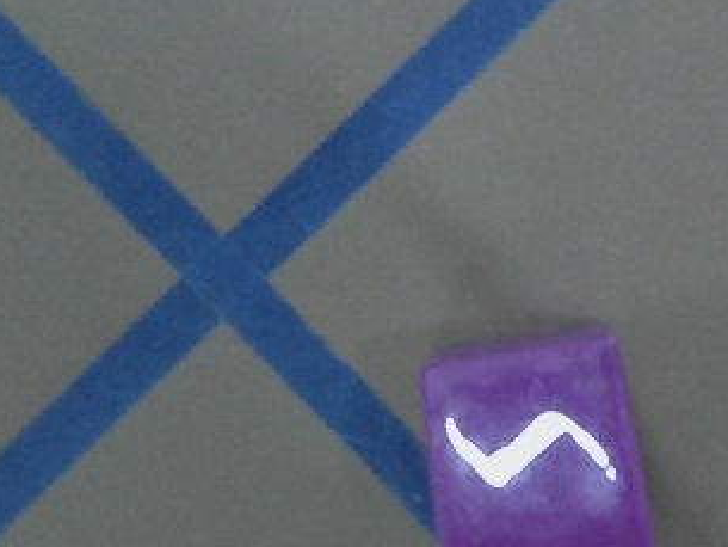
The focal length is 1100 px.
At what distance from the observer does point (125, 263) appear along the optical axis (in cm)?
19.3

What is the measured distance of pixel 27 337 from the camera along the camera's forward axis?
0.644 ft

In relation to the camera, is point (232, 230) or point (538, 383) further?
point (232, 230)

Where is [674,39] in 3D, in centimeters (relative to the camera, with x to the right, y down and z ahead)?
(5.1, -3.9, 17.7)

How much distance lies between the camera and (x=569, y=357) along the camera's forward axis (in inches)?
6.20

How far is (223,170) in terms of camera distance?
0.622 ft

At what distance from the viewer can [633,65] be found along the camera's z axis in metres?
0.178

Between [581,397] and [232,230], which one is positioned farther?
[232,230]

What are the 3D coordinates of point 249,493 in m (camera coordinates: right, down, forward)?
(-0.019, 0.037, 0.192)

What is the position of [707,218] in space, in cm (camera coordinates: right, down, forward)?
(5.7, -0.9, 17.8)

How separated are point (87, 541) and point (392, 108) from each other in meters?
0.090

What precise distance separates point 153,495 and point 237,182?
55mm

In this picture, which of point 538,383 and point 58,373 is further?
point 58,373

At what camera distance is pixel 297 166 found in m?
0.187

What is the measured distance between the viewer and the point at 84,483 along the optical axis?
19.6 cm

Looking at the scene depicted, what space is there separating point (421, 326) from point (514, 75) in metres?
0.044

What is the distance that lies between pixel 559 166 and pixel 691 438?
5.1 centimetres

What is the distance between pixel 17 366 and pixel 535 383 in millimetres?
91

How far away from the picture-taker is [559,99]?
0.180 meters

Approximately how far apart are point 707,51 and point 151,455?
11.5 cm

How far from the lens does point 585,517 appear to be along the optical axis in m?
0.154
